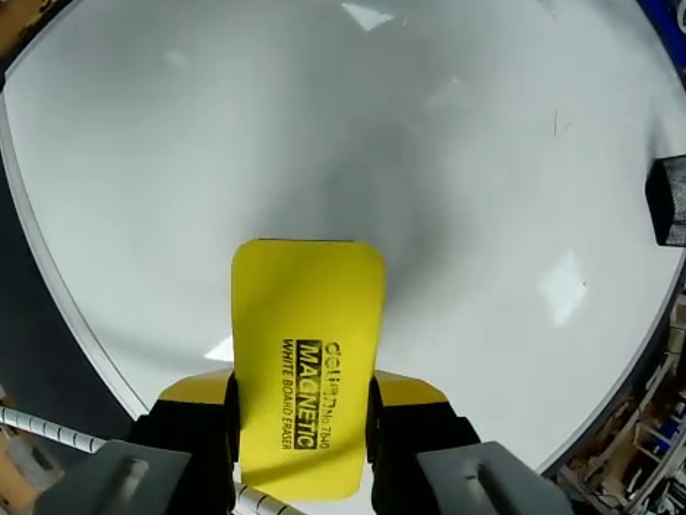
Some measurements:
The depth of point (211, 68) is 0.136 meters.
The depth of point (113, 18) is 0.120 meters.
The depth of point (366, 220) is 0.155 meters.
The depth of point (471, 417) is 0.176 meters.
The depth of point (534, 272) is 0.172 meters.
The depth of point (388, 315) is 0.161 meters.
